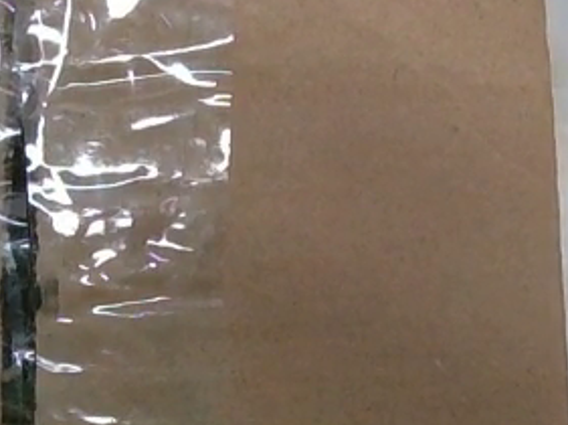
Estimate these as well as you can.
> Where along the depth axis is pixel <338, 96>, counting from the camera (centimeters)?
roughly 10.1 cm
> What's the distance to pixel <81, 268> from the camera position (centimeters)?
roughly 10.0 cm
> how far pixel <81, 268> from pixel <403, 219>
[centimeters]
roughly 4.0 cm
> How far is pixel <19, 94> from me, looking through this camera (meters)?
roughly 0.103 m
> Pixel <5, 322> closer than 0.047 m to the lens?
no
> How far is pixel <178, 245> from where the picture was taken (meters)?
roughly 0.100 m
